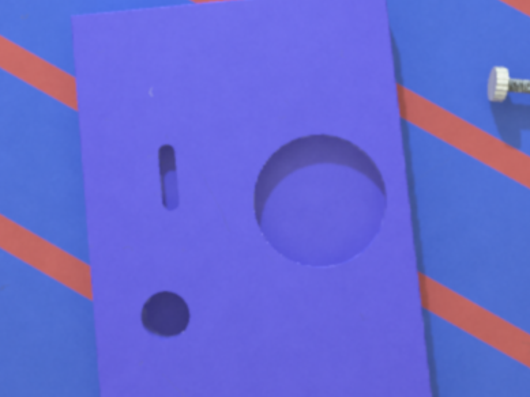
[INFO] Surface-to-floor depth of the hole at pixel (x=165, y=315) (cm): 1 cm
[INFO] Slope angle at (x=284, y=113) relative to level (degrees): 0 deg
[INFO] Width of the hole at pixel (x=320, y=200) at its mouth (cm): 5 cm
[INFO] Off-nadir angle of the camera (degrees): 2 deg
